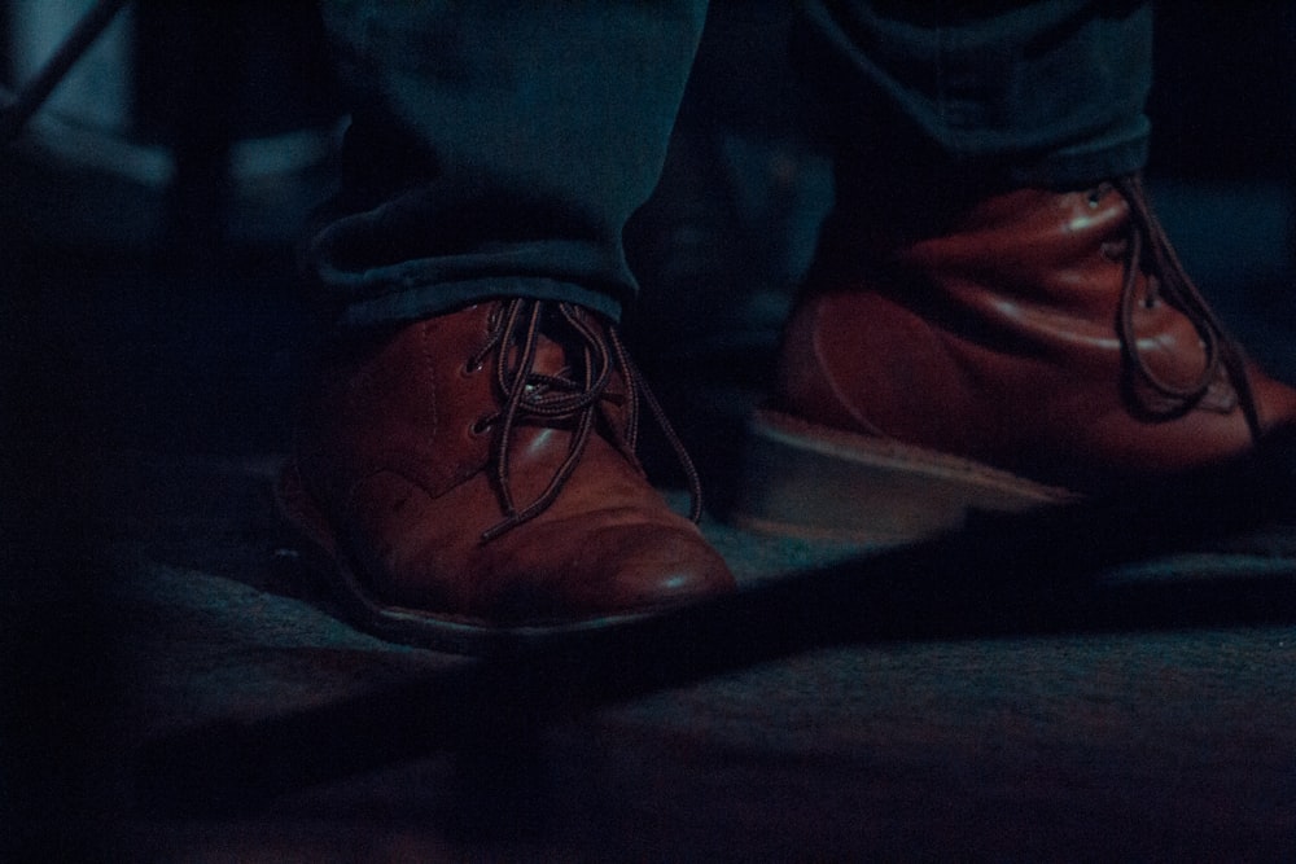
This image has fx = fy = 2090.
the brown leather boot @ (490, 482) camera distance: 94.8 cm
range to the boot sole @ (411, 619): 93.2 cm
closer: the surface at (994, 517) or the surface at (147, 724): the surface at (147, 724)
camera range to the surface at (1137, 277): 111.5 cm
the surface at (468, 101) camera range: 92.5 cm
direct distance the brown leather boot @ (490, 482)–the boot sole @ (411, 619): 7.2 cm
